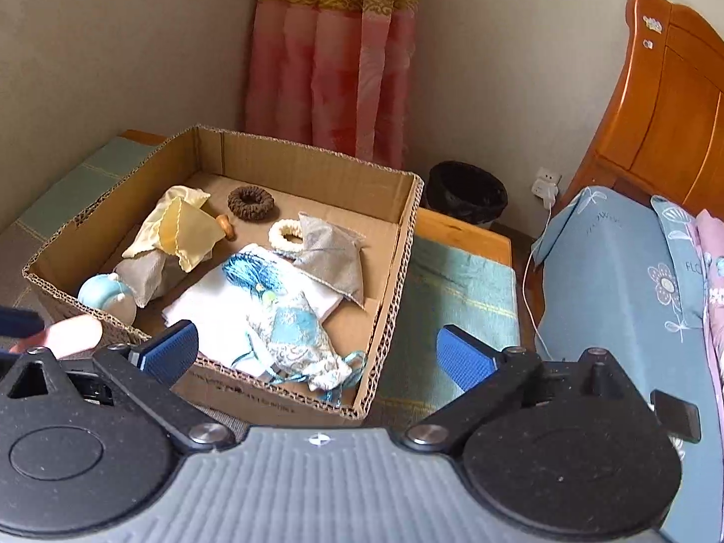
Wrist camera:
Between the white scrunchie near (280, 234) and the blue patterned pouch near (299, 331), the greater distance from the camera belongs to the white scrunchie.
To grasp the brown scrunchie near (250, 201), the gripper must open about 4.7 centimeters.
In this image, the depth of the pink curtain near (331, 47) is roughly 70.0 centimeters.
In terms of distance to the camera, between the open cardboard box and the grey sachet the larger belongs to the grey sachet.
Looking at the yellow cloth pouch near (177, 229) and the brown scrunchie near (250, 201), the camera sits closer to the yellow cloth pouch.
